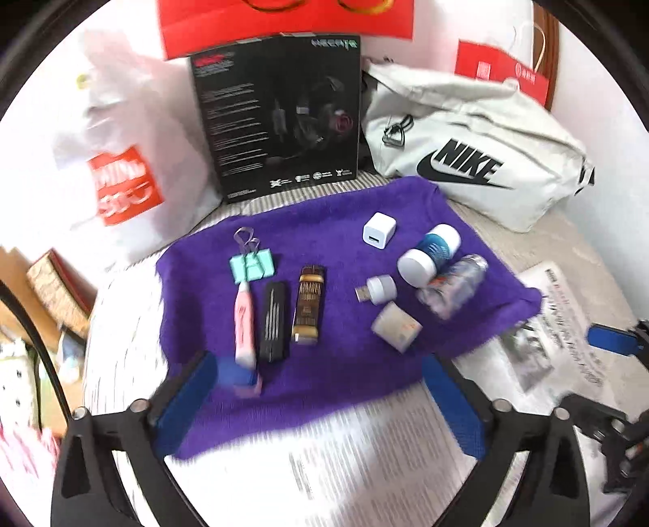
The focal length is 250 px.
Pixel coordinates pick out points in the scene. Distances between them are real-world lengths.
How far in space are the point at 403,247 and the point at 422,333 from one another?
107 millimetres

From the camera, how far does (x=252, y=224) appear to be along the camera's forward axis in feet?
0.88

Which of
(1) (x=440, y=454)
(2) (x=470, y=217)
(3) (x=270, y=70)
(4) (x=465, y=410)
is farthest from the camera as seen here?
(2) (x=470, y=217)

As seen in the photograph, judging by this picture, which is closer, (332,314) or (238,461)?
(238,461)

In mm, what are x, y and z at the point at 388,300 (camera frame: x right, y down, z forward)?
(64, 18, 230)

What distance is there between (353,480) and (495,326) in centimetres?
17.1

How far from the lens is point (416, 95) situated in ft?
0.77

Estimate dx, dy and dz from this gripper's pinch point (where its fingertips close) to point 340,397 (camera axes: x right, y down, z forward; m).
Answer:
(0.016, 0.055, 0.048)

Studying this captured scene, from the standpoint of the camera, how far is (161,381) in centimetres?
19.3

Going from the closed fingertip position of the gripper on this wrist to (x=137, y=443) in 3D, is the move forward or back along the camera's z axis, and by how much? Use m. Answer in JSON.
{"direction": "back", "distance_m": 0.086}

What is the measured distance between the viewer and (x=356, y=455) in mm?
155

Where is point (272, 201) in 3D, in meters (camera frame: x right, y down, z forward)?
(-0.070, -0.118, 0.346)

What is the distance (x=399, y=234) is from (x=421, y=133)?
0.16m

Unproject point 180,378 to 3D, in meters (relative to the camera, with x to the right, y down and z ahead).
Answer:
(-0.054, 0.037, 0.079)

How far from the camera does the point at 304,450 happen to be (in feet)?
0.52

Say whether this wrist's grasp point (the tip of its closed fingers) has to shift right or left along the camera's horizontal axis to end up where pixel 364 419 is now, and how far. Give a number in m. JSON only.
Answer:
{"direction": "right", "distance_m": 0.035}

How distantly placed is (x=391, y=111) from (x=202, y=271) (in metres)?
0.33

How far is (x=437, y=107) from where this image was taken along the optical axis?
26.0 cm

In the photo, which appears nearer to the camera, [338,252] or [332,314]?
[332,314]

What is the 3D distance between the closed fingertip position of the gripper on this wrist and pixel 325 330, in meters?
0.09

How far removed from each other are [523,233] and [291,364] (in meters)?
0.39

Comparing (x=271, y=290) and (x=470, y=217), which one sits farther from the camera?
(x=470, y=217)

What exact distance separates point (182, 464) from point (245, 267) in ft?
0.66

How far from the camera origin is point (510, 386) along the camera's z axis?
169 mm

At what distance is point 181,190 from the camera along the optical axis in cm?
25.7

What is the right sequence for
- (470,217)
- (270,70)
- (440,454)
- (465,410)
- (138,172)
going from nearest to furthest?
(465,410) < (440,454) < (138,172) < (270,70) < (470,217)

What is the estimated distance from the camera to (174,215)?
0.877 feet
